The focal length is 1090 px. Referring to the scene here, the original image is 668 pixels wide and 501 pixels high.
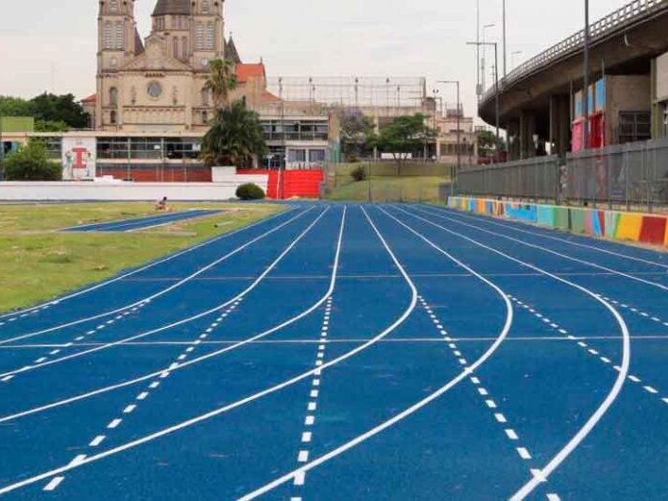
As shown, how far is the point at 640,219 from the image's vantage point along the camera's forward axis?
33007 millimetres

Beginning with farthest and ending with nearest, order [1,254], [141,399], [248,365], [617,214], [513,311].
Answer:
[617,214] → [1,254] → [513,311] → [248,365] → [141,399]

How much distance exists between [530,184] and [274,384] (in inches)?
1782

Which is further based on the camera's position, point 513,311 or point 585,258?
point 585,258

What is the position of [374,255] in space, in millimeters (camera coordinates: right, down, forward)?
(1124, 144, 30326)

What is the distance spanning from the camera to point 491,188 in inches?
2704

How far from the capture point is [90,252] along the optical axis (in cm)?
3096

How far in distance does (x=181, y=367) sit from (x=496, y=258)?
1752 centimetres

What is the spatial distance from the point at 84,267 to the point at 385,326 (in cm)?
1248

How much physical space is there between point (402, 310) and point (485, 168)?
180ft

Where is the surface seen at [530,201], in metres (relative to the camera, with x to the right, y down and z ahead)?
(9.96, -2.47, 55.61)

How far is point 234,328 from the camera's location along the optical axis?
609 inches

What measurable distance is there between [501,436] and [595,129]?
57.4 metres

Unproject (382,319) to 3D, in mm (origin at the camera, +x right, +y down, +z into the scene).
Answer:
(712, 1027, 16196)

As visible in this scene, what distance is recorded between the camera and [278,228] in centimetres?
4844

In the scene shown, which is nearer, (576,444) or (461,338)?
(576,444)

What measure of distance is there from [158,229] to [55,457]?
126 feet

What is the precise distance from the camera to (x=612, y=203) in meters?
37.9

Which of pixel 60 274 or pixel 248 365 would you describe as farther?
pixel 60 274

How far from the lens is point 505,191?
206 ft

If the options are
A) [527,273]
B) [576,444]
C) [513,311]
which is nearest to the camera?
[576,444]

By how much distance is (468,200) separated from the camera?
74.1m

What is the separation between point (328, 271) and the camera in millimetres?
25063
